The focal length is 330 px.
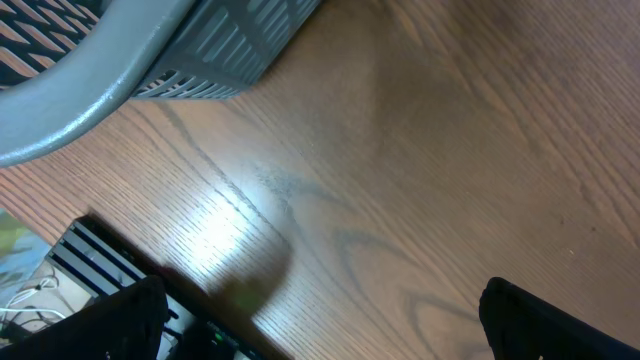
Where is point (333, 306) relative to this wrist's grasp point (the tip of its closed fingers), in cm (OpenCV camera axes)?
(1.4, 11.7, 29.4)

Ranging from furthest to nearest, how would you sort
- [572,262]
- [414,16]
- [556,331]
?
[572,262] → [414,16] → [556,331]

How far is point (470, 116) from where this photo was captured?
362mm

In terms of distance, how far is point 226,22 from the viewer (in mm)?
154

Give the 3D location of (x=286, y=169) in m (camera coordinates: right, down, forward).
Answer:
(-0.042, -0.013, 0.371)

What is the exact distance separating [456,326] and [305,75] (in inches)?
13.60

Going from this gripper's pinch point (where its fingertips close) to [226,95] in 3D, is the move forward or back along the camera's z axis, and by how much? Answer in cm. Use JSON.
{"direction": "forward", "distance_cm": 21.0}

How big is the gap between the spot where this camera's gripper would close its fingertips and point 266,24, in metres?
0.183

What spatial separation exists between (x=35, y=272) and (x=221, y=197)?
241 millimetres

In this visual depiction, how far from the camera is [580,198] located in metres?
0.371

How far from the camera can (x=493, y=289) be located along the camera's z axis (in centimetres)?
9.2

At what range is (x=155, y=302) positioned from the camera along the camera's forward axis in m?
0.091

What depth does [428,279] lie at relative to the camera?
0.384 meters

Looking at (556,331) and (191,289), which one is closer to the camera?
(556,331)

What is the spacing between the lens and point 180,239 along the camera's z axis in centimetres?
38.2

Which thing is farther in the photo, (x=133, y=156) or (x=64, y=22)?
(x=133, y=156)

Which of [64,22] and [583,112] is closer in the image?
[64,22]

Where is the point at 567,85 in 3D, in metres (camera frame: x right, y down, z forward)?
(0.272, -0.106, 0.357)

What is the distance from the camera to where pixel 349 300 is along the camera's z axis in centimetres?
38.8

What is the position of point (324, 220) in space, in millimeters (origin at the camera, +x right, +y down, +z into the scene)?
(2, 46, 377)

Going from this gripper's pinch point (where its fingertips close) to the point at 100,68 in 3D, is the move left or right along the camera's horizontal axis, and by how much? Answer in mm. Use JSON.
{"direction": "left", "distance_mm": 62}

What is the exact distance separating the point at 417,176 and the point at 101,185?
36.6 cm

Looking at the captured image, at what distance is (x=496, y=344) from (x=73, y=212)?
450mm

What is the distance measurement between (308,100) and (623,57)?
349mm

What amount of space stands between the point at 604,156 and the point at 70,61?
0.478 m

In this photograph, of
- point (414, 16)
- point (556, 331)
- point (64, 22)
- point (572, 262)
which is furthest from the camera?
point (572, 262)

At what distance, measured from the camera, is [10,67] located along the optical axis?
16.8cm
